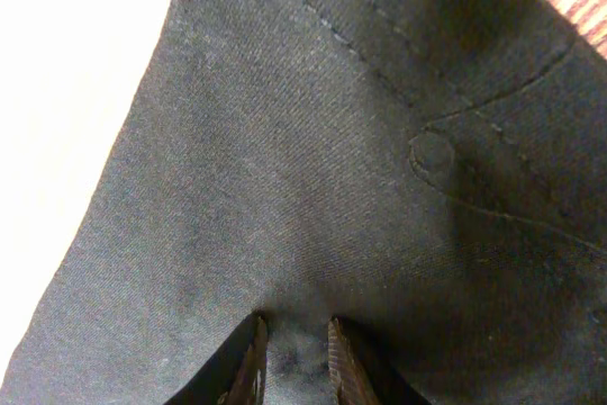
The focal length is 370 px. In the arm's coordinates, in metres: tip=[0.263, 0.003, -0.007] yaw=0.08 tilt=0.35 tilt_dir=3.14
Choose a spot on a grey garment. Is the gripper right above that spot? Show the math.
Grey garment: pixel (382, 169)
Spot straight below the gripper: (297, 334)
Error right in the image ≈ 0.018 m
Error up in the image ≈ 0.048 m
Image right, in the arm's axes = (cos(yaw), sin(yaw)) = (cos(0.08), sin(0.08)) = (0.997, 0.080)
Image up, in the arm's axes = (-sin(yaw), cos(yaw)) = (-0.080, 0.997)
Move = error right × image right + error up × image up = 0.018 × (0.997, 0.080) + 0.048 × (-0.080, 0.997) = (0.014, 0.049) m
Goal = tip + move = (0.263, 0.003) + (0.014, 0.049) = (0.277, 0.052) m
Length of the move = √(0.014² + 0.049²) = 0.051 m
Lined up (within 0.02 m)? 0.051 ≥ 0.02, so no
